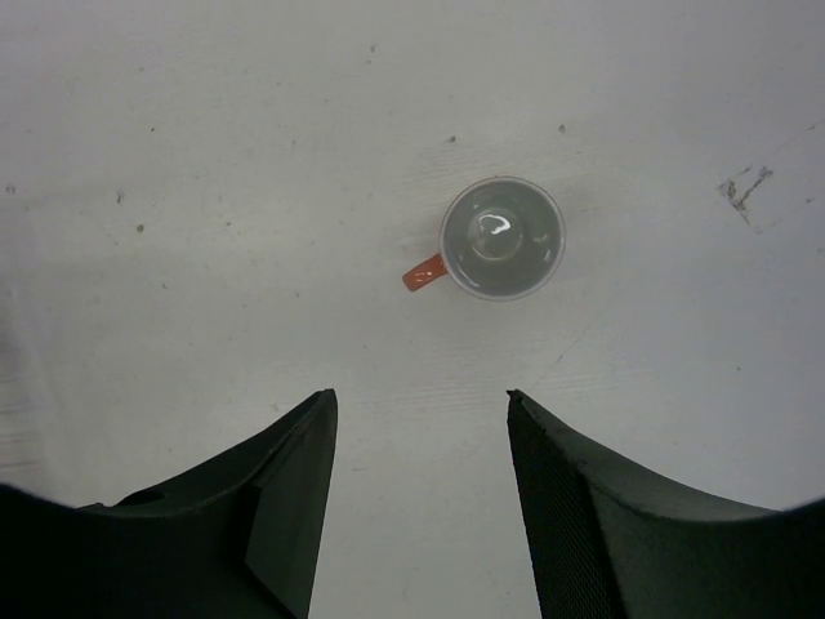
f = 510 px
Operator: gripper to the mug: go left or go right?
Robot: right
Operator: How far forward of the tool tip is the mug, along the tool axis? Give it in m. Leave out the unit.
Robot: 0.197
